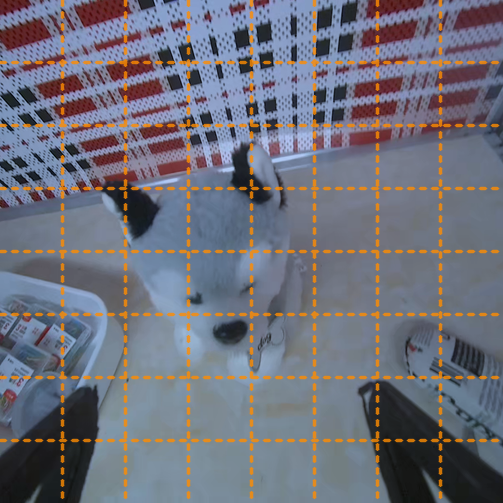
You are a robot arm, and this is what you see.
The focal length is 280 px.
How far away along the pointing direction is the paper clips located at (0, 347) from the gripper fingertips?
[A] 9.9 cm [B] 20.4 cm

B

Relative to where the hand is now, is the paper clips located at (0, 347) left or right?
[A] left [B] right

A

